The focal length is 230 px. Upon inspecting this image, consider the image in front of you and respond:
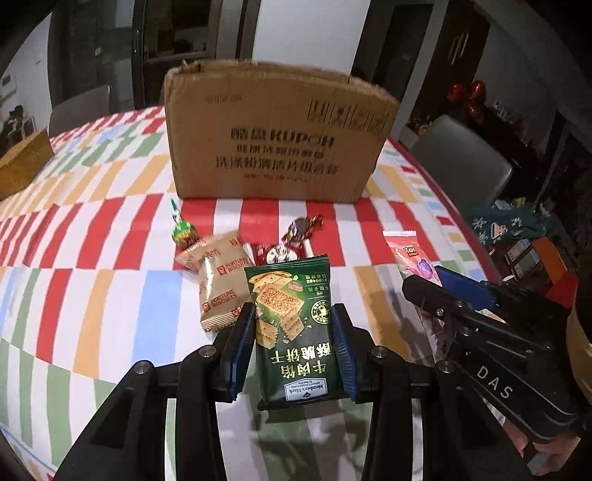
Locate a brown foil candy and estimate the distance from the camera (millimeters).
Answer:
(302, 228), 233 millimeters

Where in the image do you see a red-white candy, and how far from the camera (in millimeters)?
(274,254), 202 millimeters

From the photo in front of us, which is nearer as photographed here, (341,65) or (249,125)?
(249,125)

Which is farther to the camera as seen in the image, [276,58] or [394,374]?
[276,58]

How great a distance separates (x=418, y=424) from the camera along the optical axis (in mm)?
134

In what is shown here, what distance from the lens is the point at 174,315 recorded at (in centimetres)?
16.9

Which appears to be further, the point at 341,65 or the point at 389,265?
the point at 341,65

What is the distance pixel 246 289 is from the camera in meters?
0.17

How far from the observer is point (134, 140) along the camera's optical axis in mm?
342

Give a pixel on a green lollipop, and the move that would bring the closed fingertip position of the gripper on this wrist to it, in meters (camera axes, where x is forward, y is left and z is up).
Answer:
(183, 231), offset (0.067, 0.104, 0.054)

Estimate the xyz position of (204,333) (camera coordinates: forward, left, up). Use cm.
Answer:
(16.6, 7.2, -6.6)

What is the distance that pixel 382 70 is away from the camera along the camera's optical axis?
2349 mm

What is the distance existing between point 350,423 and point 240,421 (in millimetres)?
84

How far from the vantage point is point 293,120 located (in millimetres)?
191

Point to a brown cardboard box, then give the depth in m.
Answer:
(274, 133), 0.200 m

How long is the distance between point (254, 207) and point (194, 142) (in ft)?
0.34

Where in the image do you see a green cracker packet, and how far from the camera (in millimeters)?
(292,318), 117 millimeters

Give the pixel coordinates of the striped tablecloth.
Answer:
(93, 296)

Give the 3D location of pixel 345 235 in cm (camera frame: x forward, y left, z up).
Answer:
(25.9, -6.0, 1.9)

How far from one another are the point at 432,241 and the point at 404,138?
2412 mm

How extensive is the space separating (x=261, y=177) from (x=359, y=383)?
227mm

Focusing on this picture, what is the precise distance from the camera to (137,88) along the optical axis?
945mm

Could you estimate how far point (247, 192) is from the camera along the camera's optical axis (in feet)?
0.85
